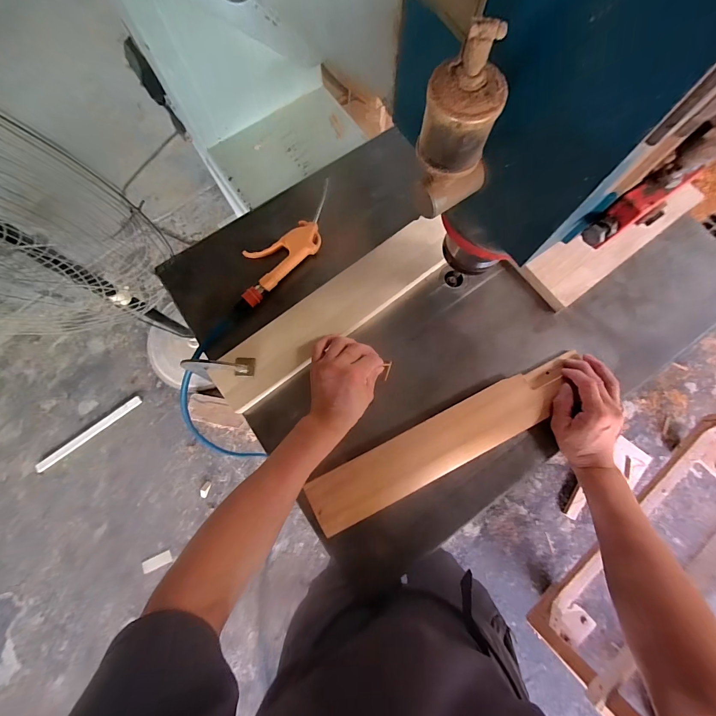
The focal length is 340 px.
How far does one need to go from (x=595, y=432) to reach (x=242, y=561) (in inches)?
17.96

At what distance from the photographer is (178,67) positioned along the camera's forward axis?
720 mm

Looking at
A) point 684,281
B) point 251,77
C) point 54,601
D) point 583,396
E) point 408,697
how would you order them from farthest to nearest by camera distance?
1. point 54,601
2. point 251,77
3. point 684,281
4. point 583,396
5. point 408,697

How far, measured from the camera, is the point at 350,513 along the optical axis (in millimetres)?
464

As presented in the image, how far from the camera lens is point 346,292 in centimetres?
51.5

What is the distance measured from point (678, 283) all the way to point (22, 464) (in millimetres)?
2180

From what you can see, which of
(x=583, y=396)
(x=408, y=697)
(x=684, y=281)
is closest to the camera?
(x=408, y=697)

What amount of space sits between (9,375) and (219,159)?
1403 millimetres

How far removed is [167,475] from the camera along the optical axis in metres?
1.389

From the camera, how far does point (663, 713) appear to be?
31.6 centimetres

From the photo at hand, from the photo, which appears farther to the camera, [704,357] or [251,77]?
[704,357]

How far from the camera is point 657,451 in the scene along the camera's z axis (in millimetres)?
1346

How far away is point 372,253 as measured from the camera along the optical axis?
537 mm

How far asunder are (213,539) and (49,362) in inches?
65.49

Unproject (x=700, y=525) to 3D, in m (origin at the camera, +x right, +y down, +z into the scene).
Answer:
(1.291, 0.631, 1.276)

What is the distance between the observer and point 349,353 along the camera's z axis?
46.4 centimetres

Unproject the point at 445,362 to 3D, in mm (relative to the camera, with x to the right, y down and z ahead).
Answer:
(132, 6, 514)

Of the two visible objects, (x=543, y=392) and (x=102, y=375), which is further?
(x=102, y=375)

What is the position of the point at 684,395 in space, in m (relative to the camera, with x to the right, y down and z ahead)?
(1.346, 0.153, 1.394)

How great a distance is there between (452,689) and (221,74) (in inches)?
44.05

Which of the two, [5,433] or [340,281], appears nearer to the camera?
[340,281]

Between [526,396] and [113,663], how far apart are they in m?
0.518

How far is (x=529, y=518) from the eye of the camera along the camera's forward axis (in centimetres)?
131.0
